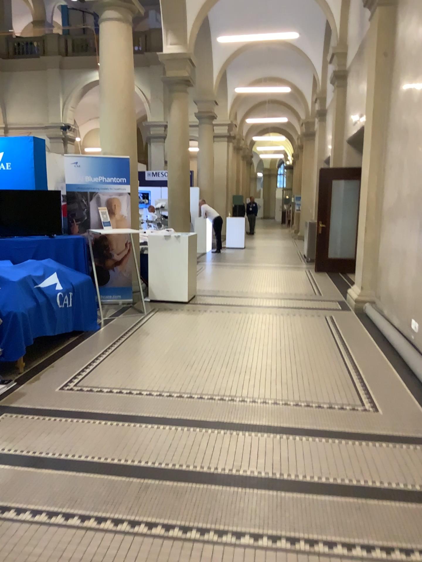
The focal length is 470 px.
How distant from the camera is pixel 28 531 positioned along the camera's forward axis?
6.80 feet

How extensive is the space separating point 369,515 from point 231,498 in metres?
0.67

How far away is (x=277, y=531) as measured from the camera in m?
2.10

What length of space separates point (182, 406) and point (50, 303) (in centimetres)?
174

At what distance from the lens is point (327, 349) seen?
186 inches

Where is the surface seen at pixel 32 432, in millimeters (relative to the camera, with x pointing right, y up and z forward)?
(-1122, -1000, 2951)

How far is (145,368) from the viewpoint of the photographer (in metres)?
4.14

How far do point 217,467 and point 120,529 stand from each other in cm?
69

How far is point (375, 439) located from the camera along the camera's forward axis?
2963 mm

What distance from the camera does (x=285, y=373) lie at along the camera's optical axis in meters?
4.08

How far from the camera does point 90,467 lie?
2.59 metres

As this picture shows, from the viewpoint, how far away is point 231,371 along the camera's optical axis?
4.12 m

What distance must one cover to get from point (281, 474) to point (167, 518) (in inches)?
27.9

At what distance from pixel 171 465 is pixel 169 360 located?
178 centimetres

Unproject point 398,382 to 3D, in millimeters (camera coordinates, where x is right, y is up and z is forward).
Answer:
(1589, -908, 3943)

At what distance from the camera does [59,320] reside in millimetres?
4469

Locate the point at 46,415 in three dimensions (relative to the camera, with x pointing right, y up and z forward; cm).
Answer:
(-112, -96, 319)
